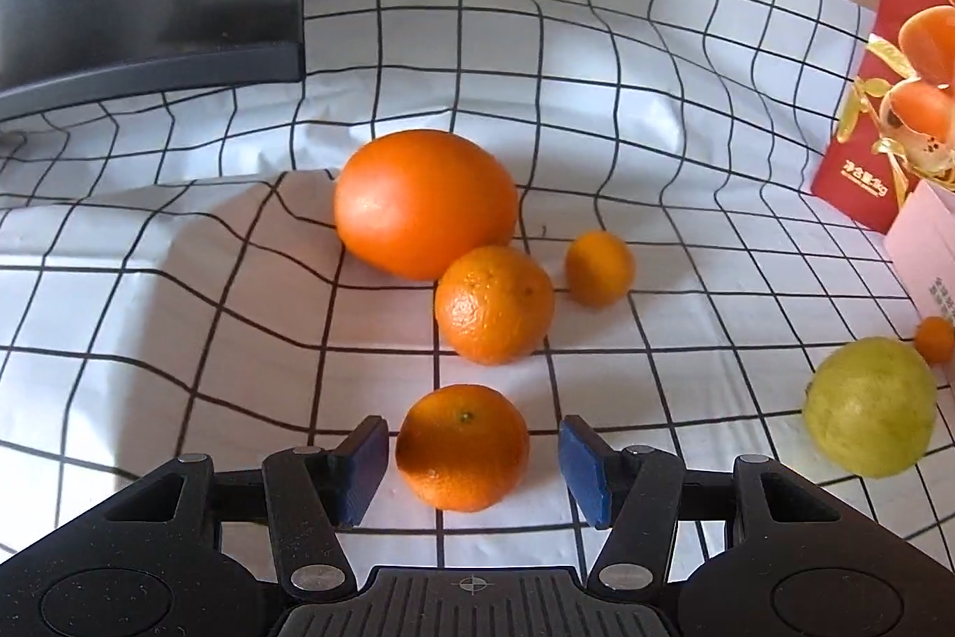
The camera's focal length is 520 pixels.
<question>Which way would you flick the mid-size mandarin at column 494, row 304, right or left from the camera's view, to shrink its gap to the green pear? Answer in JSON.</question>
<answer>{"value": "right"}</answer>
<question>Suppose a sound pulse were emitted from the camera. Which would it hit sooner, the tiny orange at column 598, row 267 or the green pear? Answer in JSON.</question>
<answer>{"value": "the green pear"}</answer>
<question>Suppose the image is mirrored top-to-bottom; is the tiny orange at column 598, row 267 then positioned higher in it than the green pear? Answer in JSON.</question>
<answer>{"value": "no"}</answer>
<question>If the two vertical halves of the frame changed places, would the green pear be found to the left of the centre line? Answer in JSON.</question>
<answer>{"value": "yes"}</answer>
